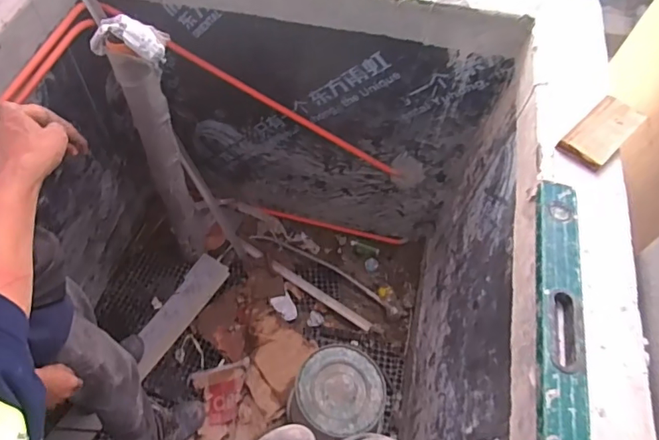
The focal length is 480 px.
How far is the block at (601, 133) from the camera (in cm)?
89.6
